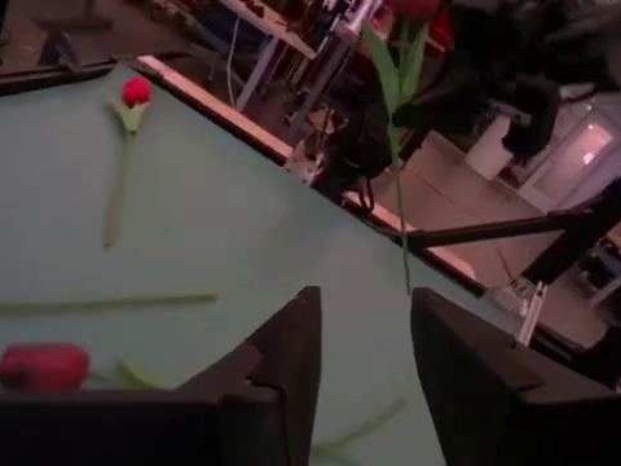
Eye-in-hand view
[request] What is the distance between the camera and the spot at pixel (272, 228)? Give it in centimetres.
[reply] 53.6 cm or so.
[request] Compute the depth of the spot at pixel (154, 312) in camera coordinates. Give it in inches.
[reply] Roughly 13.6 in.
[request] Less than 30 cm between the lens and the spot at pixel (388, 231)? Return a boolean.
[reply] False
